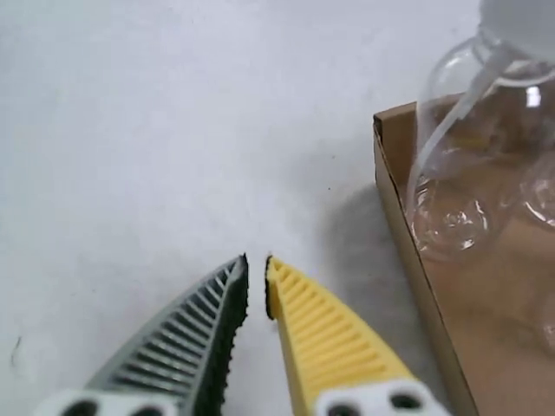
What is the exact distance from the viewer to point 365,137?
0.223m

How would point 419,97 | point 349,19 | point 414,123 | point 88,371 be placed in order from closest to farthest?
point 414,123 < point 88,371 < point 419,97 < point 349,19

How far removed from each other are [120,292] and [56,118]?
0.521 feet

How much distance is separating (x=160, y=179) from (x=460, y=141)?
172mm

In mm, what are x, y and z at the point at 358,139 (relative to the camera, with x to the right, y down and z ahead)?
(46, -39, 224)

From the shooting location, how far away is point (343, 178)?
21.3cm

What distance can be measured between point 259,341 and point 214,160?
0.366 feet

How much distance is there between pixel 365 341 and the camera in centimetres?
9.4

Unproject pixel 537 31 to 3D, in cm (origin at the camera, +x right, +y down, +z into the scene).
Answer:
(6.0, -4.1, 9.1)

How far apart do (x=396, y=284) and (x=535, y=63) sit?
10.7 centimetres

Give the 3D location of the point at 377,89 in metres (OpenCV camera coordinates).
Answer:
(0.060, -0.072, 0.238)

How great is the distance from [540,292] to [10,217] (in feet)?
0.968

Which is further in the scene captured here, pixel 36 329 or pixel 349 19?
pixel 349 19

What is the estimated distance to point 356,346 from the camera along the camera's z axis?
93 millimetres

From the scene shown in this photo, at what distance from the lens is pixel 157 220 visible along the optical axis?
0.226 m

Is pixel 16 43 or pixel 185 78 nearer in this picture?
pixel 185 78

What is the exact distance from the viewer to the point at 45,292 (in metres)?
0.218

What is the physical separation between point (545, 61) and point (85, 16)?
1.230 feet

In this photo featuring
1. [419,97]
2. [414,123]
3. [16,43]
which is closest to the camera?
[414,123]

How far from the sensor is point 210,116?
0.258 meters

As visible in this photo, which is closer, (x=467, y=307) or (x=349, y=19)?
(x=467, y=307)

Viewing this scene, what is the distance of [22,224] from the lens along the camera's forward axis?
0.808 ft

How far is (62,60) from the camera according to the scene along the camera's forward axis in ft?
1.067
